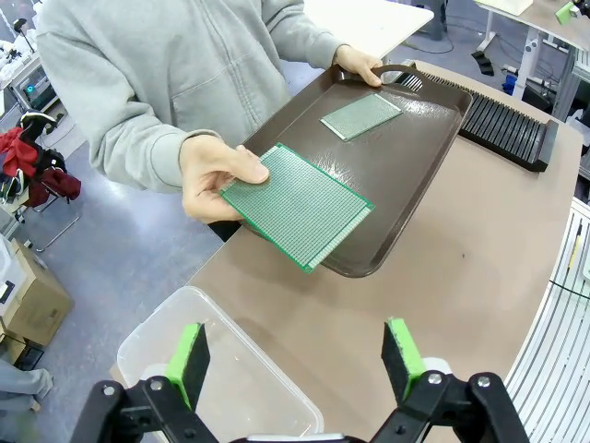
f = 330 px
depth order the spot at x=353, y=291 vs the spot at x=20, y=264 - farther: spot at x=20, y=264
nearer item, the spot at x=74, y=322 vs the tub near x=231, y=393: tub near x=231, y=393
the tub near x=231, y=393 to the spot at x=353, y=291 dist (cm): 28.1
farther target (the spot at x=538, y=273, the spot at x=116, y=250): spot at x=116, y=250
